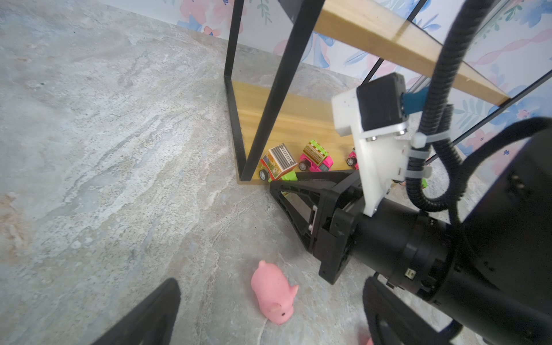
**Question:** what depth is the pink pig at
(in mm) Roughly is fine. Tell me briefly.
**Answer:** Somewhere near 164 mm.

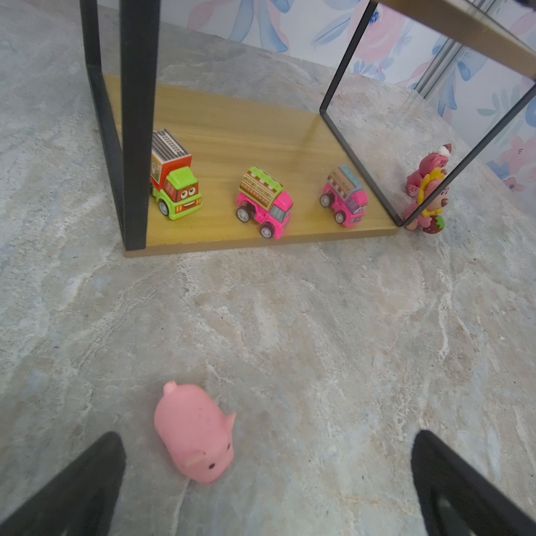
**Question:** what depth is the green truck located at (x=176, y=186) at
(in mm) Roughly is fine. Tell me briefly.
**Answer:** Somewhere near 209 mm.

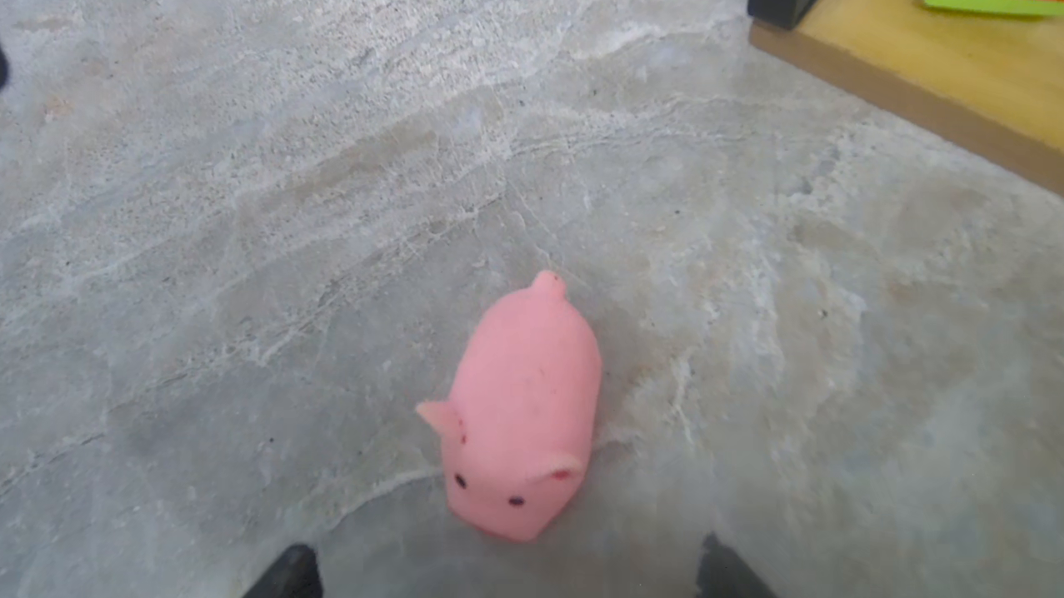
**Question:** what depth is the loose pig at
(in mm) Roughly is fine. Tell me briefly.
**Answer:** Somewhere near 107 mm.

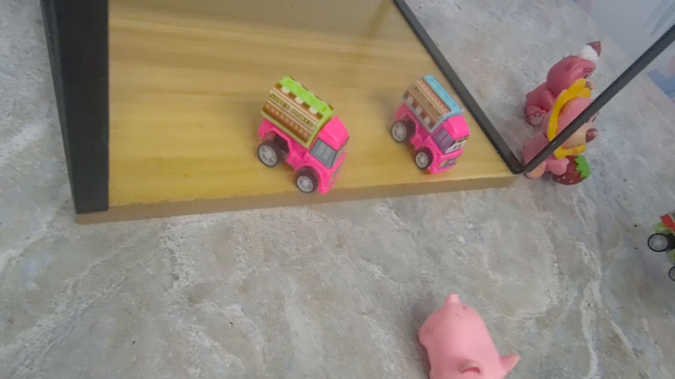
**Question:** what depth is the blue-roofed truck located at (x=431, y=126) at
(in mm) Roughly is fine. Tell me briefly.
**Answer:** Somewhere near 257 mm.

